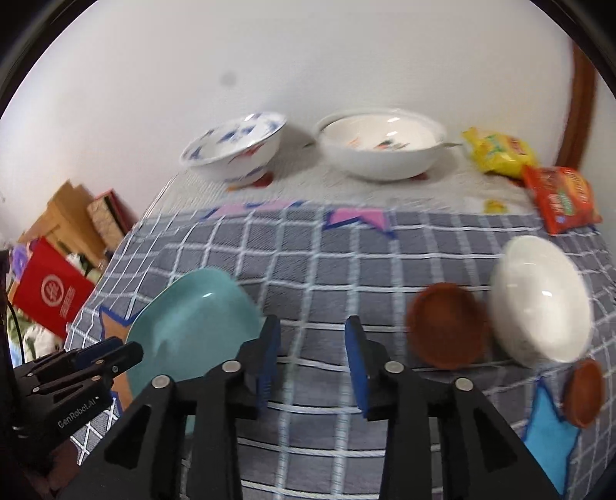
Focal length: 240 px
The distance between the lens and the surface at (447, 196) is two hundred seventy-three millimetres.
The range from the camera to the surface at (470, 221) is two hundred forty-one millimetres.
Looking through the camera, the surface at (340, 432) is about one hundred forty-one millimetres away.
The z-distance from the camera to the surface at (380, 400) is sixty-three millimetres.
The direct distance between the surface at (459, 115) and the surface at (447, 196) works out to two hundred forty-one millimetres.
